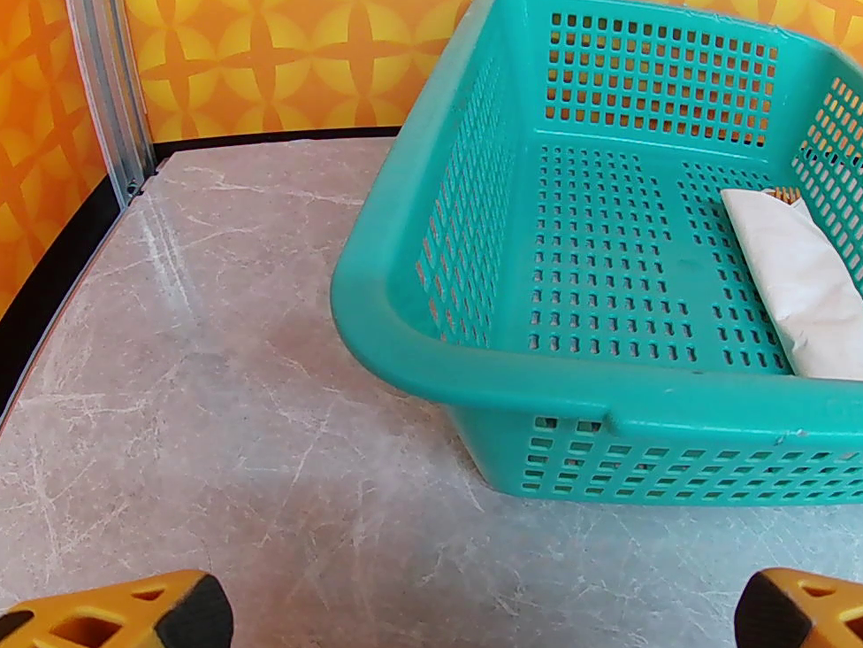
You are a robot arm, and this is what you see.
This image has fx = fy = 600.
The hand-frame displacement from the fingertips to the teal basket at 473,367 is 0.8 centimeters right, 1.8 centimeters up and 3.9 centimeters forward.
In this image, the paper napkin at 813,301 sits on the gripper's right.
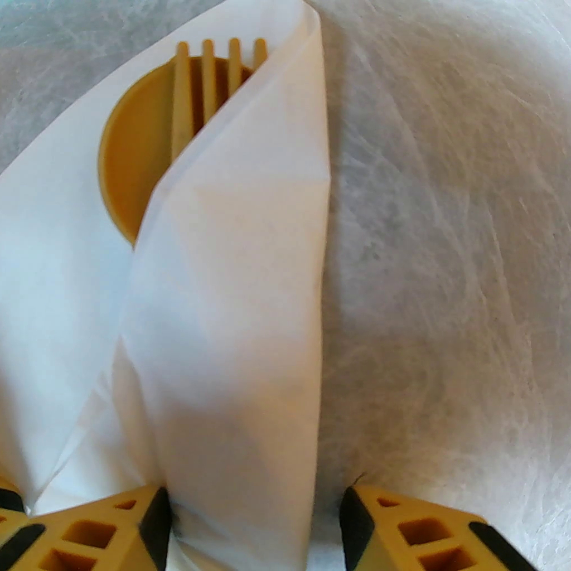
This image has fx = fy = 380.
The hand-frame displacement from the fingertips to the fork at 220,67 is 0.8 centimeters left, 10.1 centimeters up and 3.3 centimeters forward.
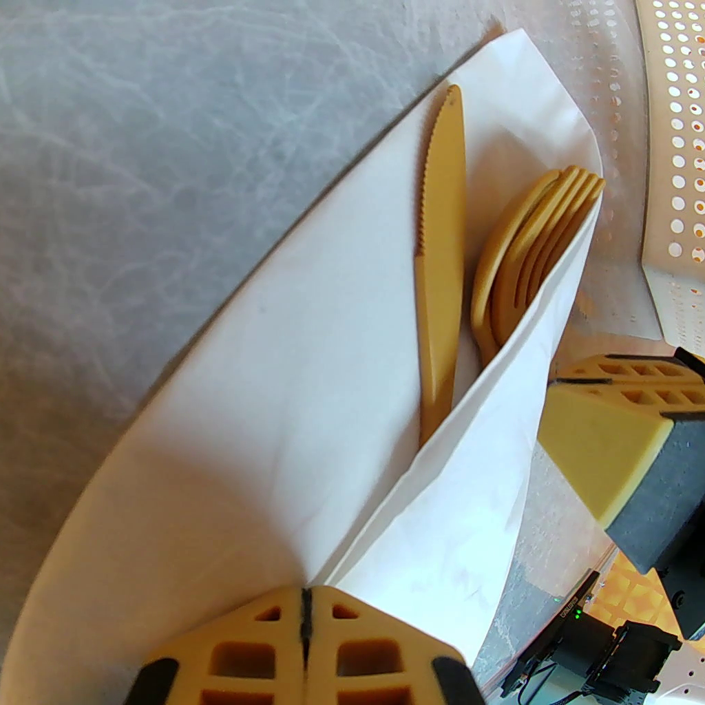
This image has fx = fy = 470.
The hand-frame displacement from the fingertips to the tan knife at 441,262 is 3.5 centimeters right, 6.2 centimeters up and 2.4 centimeters forward.
